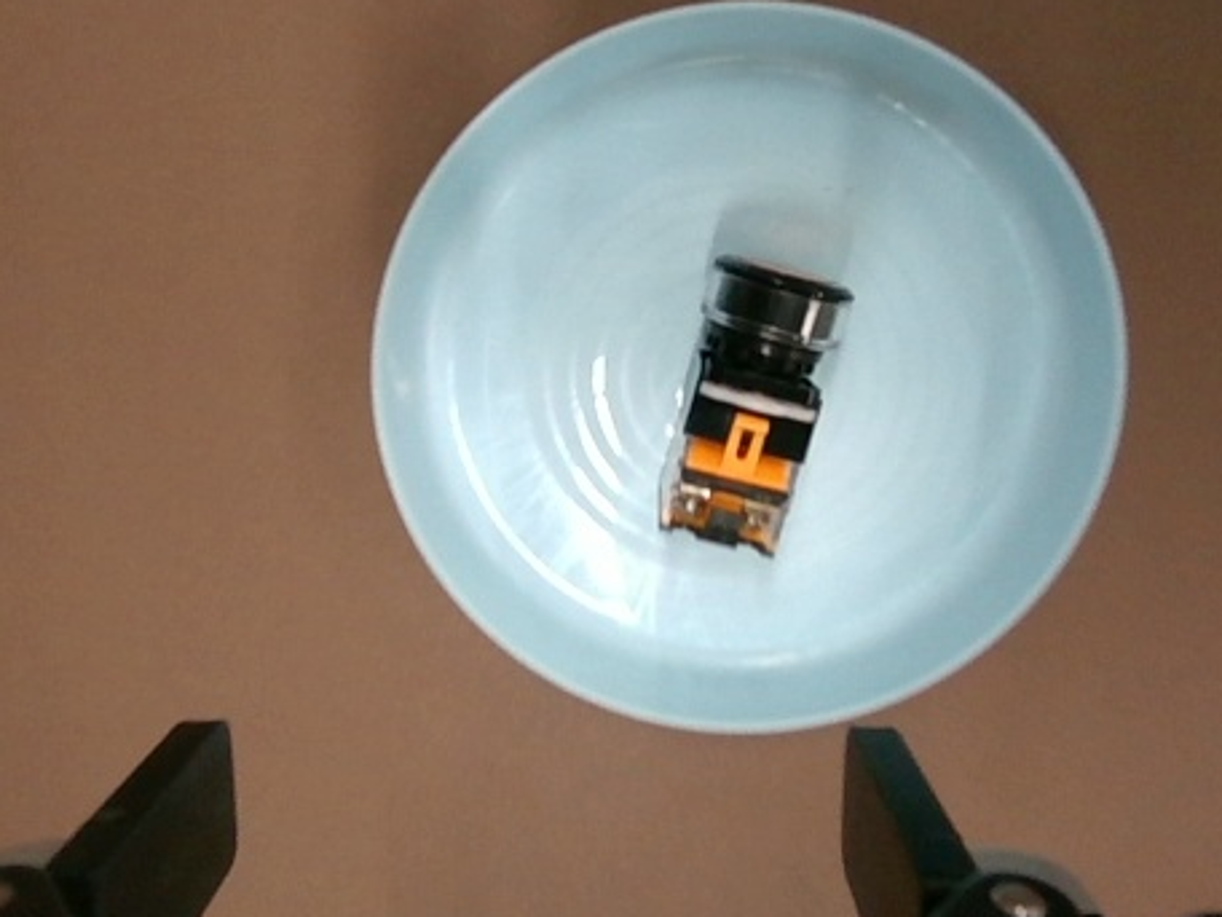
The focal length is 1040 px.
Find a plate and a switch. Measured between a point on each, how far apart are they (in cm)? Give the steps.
Plate: at (518, 516), depth ≈ 28.2 cm
Switch: at (754, 408), depth ≈ 23.9 cm
Offset across the image ≈ 6.5 cm
Depth offset = 28.2 - 23.9 = 4.3 cm
Total distance = √(offset across the image² + depth offset²) = √(6.5² + 4.3²) = 7.8 cm
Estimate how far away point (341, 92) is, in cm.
26.7
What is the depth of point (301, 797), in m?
0.32
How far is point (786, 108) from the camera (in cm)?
25.2
